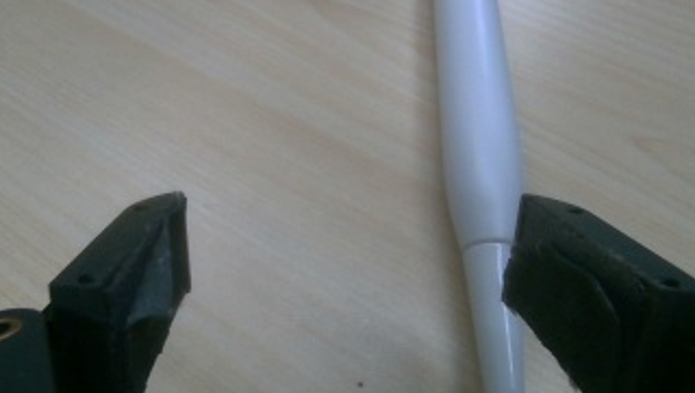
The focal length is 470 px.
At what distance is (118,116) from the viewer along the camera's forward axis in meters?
0.174

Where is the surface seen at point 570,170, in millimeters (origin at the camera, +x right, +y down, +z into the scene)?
(84, -10, 187)

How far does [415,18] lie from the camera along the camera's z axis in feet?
0.733

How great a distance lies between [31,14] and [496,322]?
0.224 meters

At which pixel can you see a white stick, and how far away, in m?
(478, 133), 0.170 m

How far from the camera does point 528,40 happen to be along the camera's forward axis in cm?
22.5

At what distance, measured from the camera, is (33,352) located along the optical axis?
0.055 m

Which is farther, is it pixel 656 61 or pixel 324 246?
pixel 656 61

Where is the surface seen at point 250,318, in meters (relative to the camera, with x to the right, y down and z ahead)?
(-0.030, 0.037, 0.142)

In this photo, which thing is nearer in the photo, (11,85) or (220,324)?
(220,324)

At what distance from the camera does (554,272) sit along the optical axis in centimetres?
8.5

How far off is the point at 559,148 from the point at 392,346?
0.106 meters

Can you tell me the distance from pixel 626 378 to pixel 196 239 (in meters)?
0.122

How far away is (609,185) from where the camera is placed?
186 mm

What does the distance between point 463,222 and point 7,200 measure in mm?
154

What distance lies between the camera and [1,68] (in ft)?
0.586

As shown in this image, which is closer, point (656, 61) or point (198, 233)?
point (198, 233)

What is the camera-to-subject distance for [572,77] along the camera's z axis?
21.4 cm
